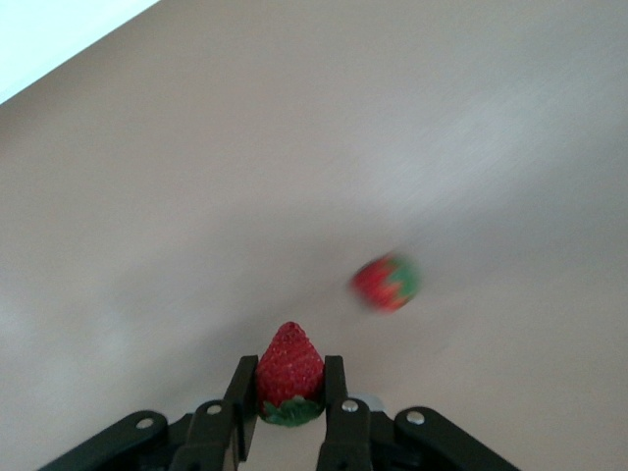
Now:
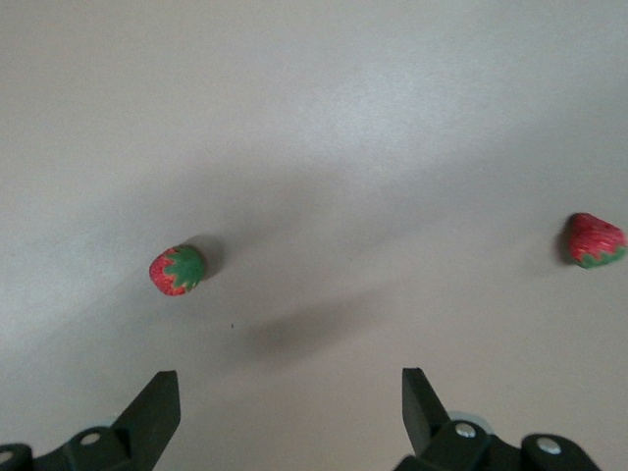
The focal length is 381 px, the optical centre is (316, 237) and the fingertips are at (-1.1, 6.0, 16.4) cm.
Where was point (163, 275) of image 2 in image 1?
[388, 281]
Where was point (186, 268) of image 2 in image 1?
[408, 276]
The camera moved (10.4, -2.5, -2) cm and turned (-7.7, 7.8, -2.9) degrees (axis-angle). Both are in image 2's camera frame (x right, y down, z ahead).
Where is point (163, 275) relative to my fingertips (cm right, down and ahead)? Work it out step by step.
In image 1: (388, 281)
Lens distortion: small
Corrected for the turn = (388, 281) rotated by (7.7, -7.8, 2.9) degrees = (334, 231)
Disparity in x = 334 - 163 = 171 px
Pixels from centre = 334 - 316 = 18 px
Depth = (focal length * move right - pixels from centre * move ahead) / disparity = (381 * 10.4 - 18 * (-2)) / 171 = (3962.4 - (-36)) / 171 = 3998.4 / 171 = 23.4 cm
Right of the camera = (x - centre x) * depth / focal length = (163 - 316) * 23.4 / 381 = -9.4 cm
Down from the camera = (y - centre y) * depth / focal length = (275 - 237) * 23.4 / 381 = 2.3 cm
Offset = (right, down, depth) - fingertips = (-9.4, 2.3, 23.4) - (-1.1, 6.0, 16.4) = (-8.3, -3.7, 7.0) cm
Between the fingers? no
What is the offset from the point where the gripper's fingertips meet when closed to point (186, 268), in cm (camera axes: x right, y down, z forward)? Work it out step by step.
In image 1: (408, 276)
Lens distortion: small
Corrected for the turn = (408, 276) rotated by (7.7, -7.8, 2.9) degrees = (353, 227)
Disparity in x = 353 - 186 = 167 px
Pixels from centre = 353 - 316 = 37 px
Depth = (focal length * move right - pixels from centre * move ahead) / disparity = (381 * 10.4 - 37 * (-2)) / 167 = (3962.4 - (-74)) / 167 = 4036.4 / 167 = 24.2 cm
Right of the camera = (x - centre x) * depth / focal length = (186 - 316) * 24.2 / 381 = -8.3 cm
Down from the camera = (y - centre y) * depth / focal length = (268 - 237) * 24.2 / 381 = 2.0 cm
Offset = (right, down, depth) - fingertips = (-8.3, 2.0, 24.2) - (-1.1, 6.0, 16.4) = (-7.2, -4.0, 7.8) cm
Between the fingers? no
